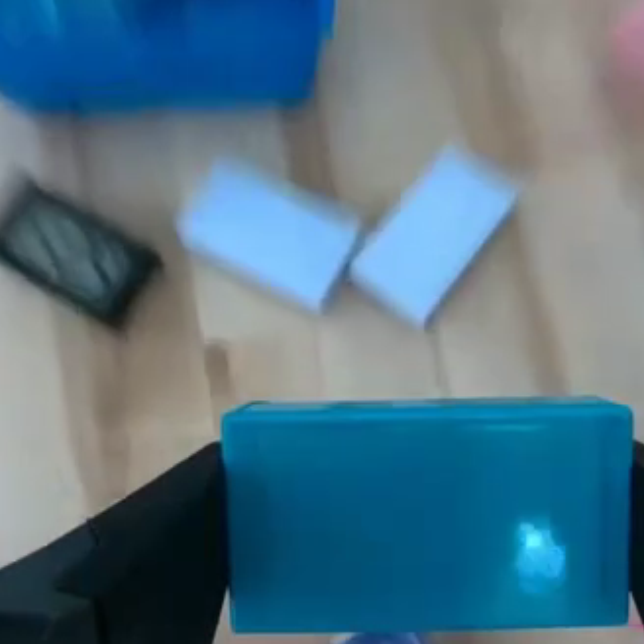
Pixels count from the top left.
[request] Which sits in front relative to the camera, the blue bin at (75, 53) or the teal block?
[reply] teal block
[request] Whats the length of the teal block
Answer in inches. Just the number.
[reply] 2.3
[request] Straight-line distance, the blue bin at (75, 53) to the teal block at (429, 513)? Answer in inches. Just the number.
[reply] 8.7
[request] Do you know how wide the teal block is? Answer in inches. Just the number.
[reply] 1.3
